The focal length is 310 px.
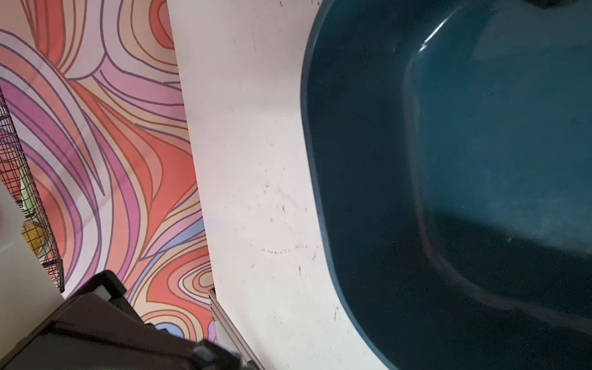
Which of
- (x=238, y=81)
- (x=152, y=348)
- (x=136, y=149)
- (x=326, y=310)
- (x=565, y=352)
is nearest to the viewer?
(x=152, y=348)

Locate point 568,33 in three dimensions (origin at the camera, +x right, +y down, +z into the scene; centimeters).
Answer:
(9.5, -5.0, 13.7)

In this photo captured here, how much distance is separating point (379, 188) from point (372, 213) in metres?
0.01

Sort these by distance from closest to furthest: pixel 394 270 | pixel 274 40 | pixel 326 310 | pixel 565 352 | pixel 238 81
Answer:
pixel 565 352 → pixel 394 270 → pixel 274 40 → pixel 326 310 → pixel 238 81

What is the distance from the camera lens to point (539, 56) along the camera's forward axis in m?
0.14

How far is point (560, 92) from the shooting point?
5.56 inches

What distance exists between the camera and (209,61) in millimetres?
406

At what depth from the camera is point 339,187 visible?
18.8cm

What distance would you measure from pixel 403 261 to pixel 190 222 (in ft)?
1.71

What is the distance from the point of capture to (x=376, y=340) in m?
0.16

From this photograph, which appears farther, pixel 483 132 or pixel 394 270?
pixel 394 270

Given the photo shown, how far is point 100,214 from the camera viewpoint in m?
0.52

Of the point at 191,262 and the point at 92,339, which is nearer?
the point at 92,339

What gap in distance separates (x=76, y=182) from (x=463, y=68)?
1.887ft

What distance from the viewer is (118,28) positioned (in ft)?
1.62

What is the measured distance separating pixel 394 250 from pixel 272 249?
7.84 inches

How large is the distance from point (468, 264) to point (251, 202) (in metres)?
0.26

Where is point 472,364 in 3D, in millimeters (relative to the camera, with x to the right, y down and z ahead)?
(75, 74, 146)

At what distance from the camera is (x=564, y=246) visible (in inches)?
5.86

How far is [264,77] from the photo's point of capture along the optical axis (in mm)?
307

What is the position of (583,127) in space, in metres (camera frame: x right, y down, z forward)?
(0.102, -0.018, 0.138)

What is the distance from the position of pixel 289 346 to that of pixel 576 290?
12.39 inches

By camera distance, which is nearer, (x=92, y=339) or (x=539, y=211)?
(x=92, y=339)
